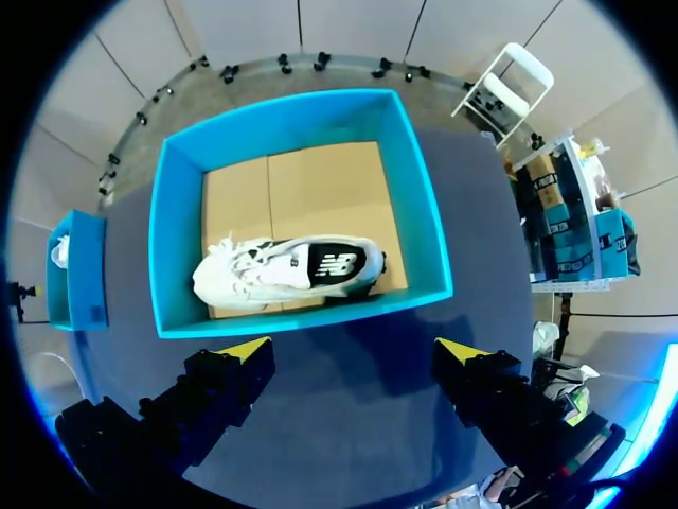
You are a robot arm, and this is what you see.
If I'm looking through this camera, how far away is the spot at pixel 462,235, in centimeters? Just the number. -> 39.3
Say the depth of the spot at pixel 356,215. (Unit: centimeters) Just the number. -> 37.4
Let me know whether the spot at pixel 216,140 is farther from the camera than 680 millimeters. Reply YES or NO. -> NO
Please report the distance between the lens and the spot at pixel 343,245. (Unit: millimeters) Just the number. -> 309
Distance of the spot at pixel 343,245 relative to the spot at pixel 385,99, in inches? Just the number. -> 9.2
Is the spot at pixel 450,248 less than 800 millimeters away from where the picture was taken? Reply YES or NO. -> YES
